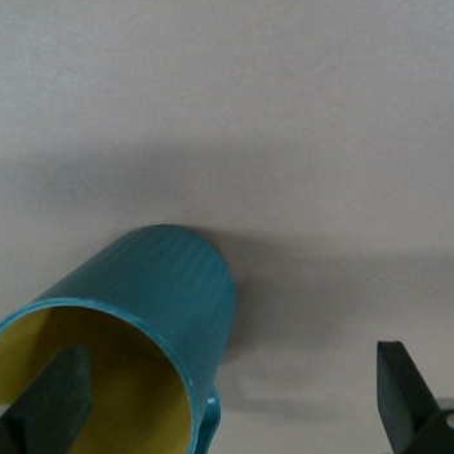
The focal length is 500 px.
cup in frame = Yes
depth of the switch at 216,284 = Not in this picture
